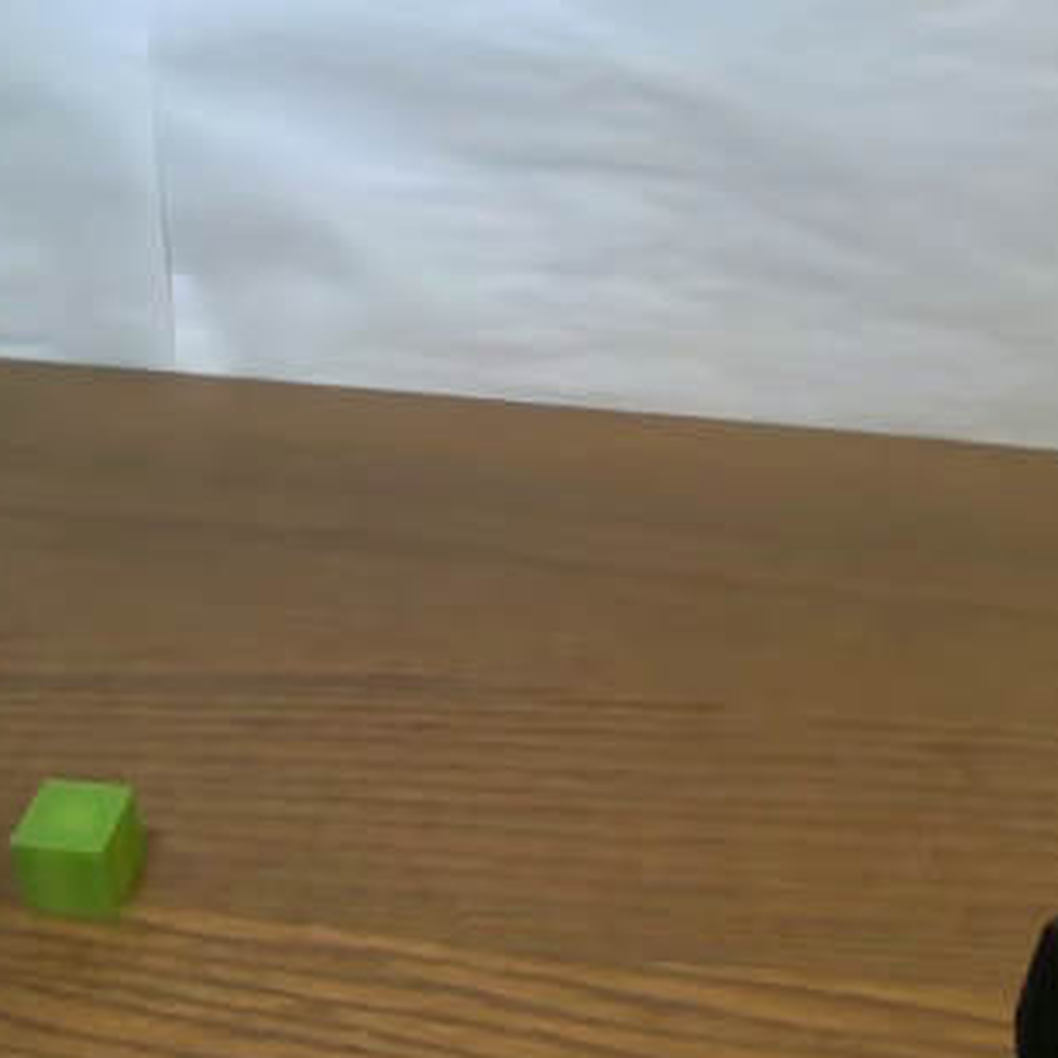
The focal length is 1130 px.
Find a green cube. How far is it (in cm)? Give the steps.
Location: (77, 839)
Edges: (77, 784), (77, 915)
Size in the image = 915 − 784 = 131 px
Physical size ≈ 3.7 cm
Depth = focal length × physical size / size in the image = 1130 × 3.7 / 131 = 31.9 cm
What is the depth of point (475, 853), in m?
0.34
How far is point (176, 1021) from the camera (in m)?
0.29
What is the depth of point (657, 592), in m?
0.47
